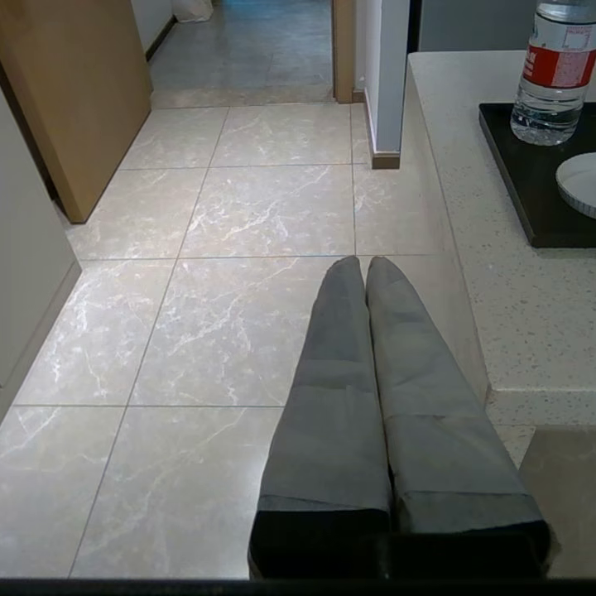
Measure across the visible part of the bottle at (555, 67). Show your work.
Real size ≈ 6.1 cm
Endpoints: (526, 60), (590, 76)
Apparent size = √((590 − 526)² + (76 − 60)²) = 66 px
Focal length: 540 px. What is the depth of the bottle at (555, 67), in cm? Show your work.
Depth = focal length × real size / apparent size = 540 × 6.1 / 66 = 49.9 cm
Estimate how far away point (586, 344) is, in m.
0.371
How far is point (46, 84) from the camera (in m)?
1.795
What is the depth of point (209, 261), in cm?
187.8
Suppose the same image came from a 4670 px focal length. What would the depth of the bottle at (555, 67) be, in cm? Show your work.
Depth = focal length × real size / apparent size = 4670 × 6.1 / 66 = 431.6 cm
